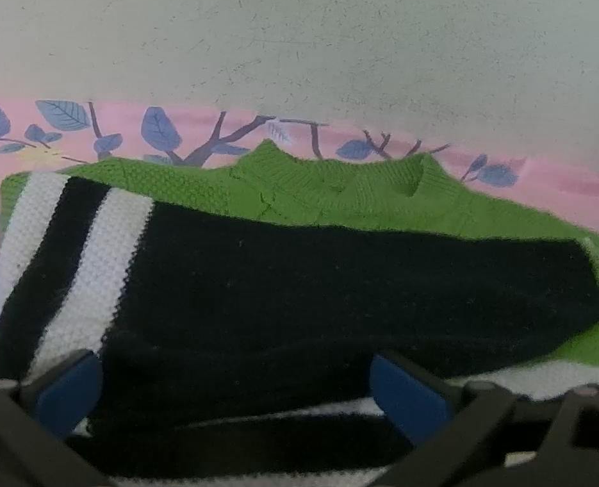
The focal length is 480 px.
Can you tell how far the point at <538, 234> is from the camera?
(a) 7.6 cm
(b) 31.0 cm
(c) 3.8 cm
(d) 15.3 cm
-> b
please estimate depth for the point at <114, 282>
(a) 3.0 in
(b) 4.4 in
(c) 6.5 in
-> c
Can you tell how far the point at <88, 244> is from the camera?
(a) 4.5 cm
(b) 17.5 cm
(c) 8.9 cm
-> b
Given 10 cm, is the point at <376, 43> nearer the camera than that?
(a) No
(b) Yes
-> a
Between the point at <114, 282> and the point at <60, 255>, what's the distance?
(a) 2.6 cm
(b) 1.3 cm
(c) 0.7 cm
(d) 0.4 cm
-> a
